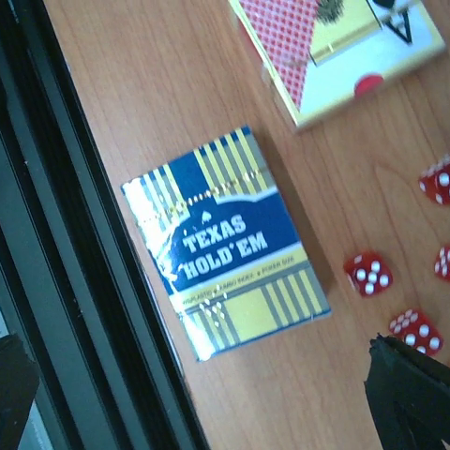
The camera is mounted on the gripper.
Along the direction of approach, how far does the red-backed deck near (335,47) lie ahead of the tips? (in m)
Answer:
0.096 metres.
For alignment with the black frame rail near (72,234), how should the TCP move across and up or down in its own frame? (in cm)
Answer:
7.0 centimetres left, 2.1 centimetres down.
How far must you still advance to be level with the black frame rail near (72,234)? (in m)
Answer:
0.108 metres.
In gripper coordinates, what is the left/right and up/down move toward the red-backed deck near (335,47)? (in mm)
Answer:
55 millimetres right, 73 millimetres up.
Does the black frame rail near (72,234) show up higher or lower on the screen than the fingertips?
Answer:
Higher.
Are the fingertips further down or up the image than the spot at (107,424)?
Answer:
Up.
